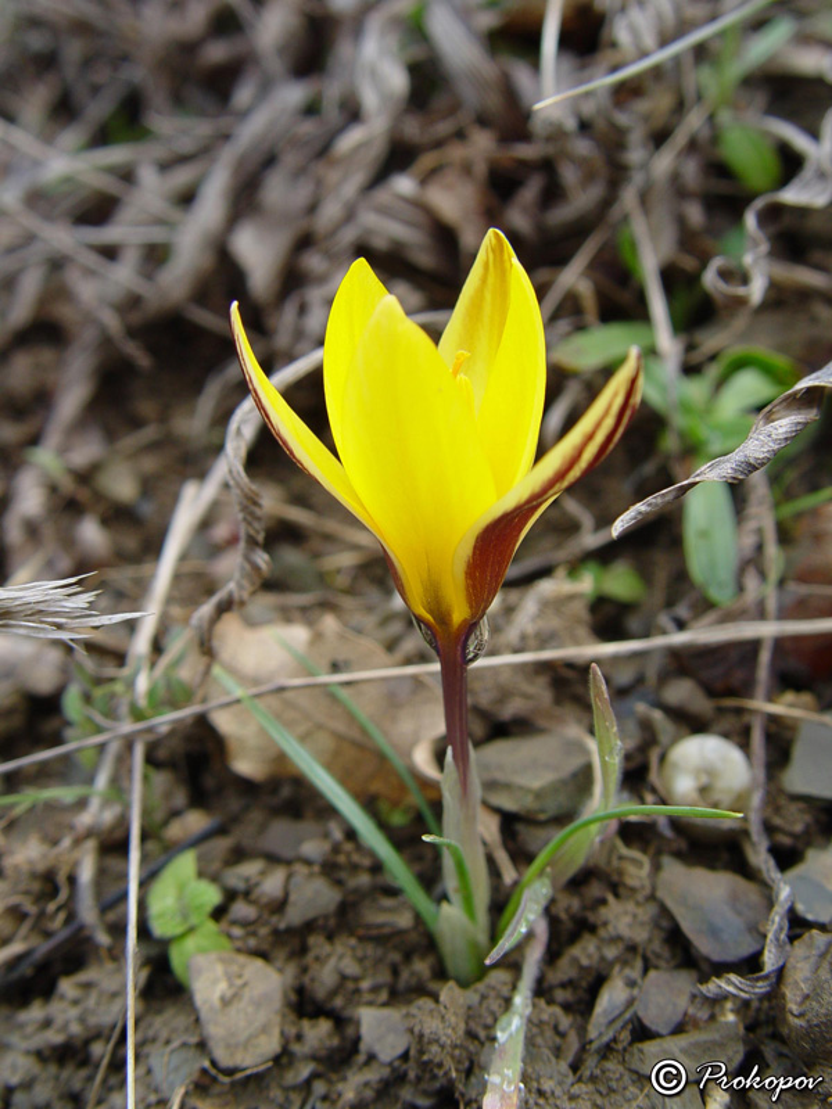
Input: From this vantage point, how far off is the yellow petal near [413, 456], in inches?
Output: The depth is 3.1 inches.
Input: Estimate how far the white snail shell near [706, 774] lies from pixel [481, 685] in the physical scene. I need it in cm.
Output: I get 2.9 centimetres.
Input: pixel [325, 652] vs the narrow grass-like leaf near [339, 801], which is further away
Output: That would be pixel [325, 652].
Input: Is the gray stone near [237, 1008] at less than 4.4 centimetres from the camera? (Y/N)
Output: N
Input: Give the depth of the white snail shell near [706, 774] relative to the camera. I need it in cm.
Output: The white snail shell near [706, 774] sits about 11.7 centimetres away.
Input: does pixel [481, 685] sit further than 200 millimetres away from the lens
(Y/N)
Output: N
